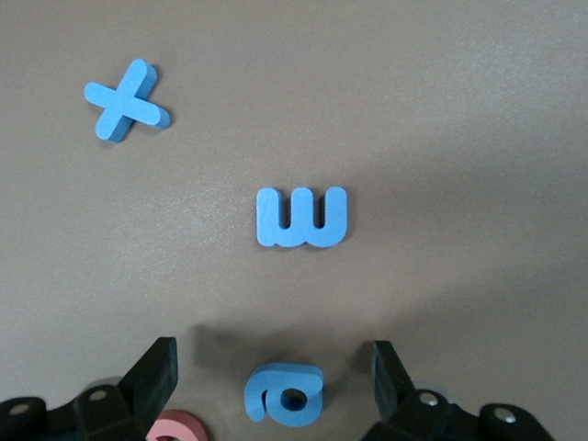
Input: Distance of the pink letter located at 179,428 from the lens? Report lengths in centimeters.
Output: around 15.6 centimeters
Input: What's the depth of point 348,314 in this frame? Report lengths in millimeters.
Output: around 152 millimeters
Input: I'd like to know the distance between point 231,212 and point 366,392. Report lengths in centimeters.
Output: around 9.7 centimeters
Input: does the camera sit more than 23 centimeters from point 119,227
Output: no
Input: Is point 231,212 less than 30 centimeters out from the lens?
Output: yes
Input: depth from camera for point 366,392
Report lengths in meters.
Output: around 0.152 meters
